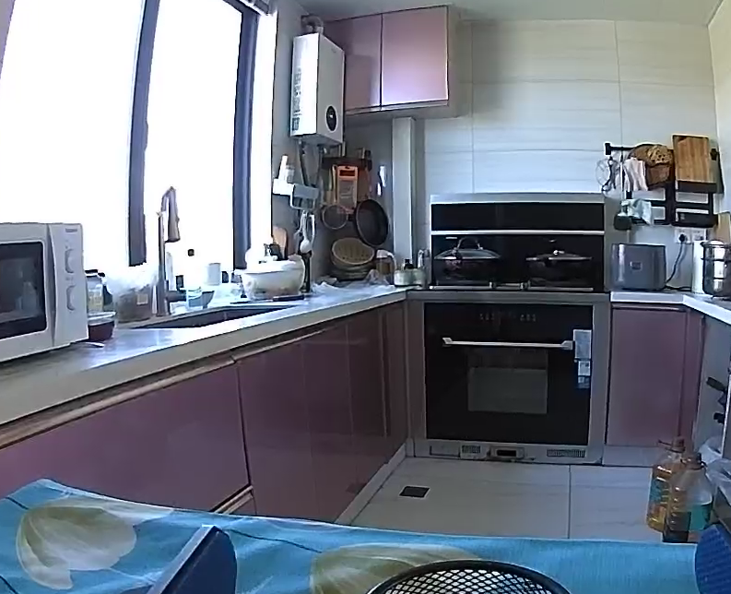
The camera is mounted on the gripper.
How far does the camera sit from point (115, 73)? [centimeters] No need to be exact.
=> It's roughly 174 centimeters from the lens.
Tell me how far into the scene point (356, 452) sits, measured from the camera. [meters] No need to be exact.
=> Estimated at 2.01 meters.
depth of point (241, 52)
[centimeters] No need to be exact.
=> Looks like 251 centimeters.
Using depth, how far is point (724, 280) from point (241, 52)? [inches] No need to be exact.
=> Approximately 92 inches.
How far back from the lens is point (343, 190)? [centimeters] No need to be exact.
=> Maybe 300 centimeters.
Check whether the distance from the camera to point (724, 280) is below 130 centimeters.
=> Nope
